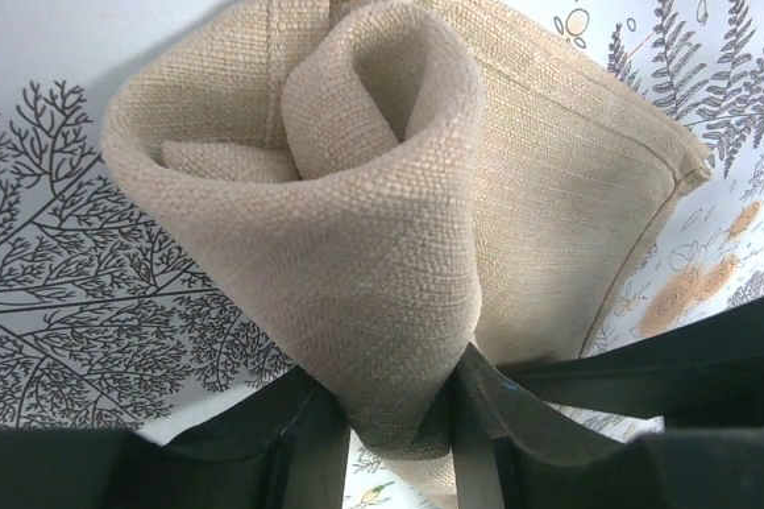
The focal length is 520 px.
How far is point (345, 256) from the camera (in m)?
0.089
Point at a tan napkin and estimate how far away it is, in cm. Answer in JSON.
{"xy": [394, 168], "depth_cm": 8.4}
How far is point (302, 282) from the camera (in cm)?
9.3
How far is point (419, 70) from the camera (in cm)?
9.9
